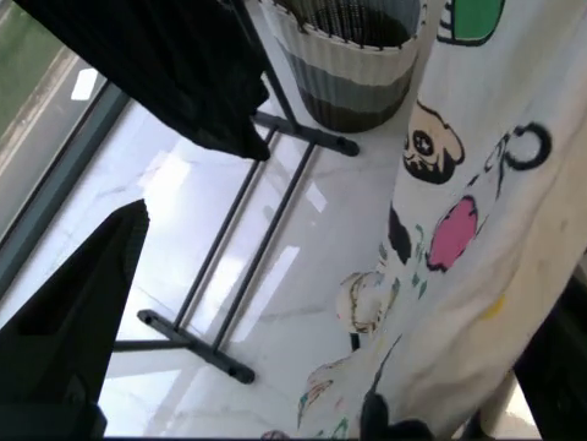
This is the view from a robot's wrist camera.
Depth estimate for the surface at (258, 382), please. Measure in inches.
43.1 inches

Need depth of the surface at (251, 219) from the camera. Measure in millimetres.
1225 millimetres

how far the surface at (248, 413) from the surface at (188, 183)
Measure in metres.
0.727 metres

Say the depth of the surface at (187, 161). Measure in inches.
52.2 inches

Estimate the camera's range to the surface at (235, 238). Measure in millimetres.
1220 millimetres

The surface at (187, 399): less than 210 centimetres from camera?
yes

